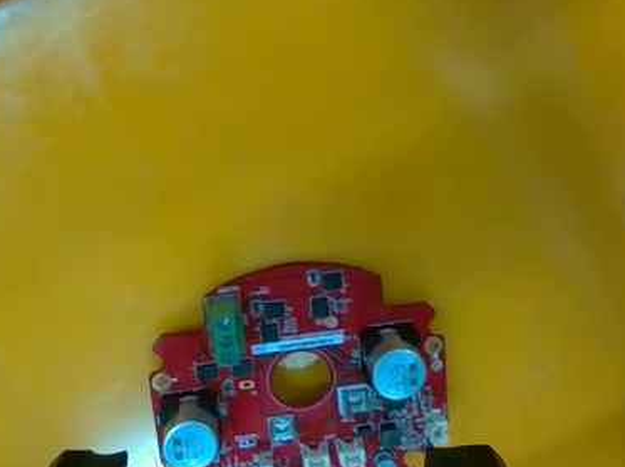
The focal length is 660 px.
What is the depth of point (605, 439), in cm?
23.6
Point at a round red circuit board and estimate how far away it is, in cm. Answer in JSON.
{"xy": [302, 420], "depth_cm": 20.5}
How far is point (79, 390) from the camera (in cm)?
20.4
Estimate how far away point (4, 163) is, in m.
0.18
